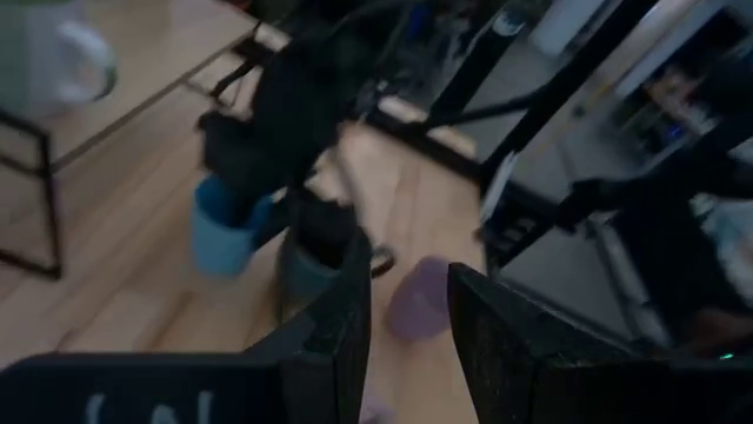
With pixel x growing to the right, is the x of the white mug at (51, 46) minus the x of the blue mug at (224, 247) positive or negative?
Negative.
Which is nearer to bumping into the top border of the picture: the white mug at (51, 46) or the blue mug at (224, 247)?
The white mug.
If a fog effect that thickens with distance were added to this image, which of the white mug at (51, 46) or the blue mug at (224, 247) would stay more clearly visible?
The white mug.
If the handle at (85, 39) and the blue mug at (224, 247) traded places, would the handle then be on the left or right of the blue mug at (224, 247) in the photo?
Right.
In standard image coordinates, where y grows downward, which of the white mug at (51, 46) or the blue mug at (224, 247) has the smaller y value?
The white mug.
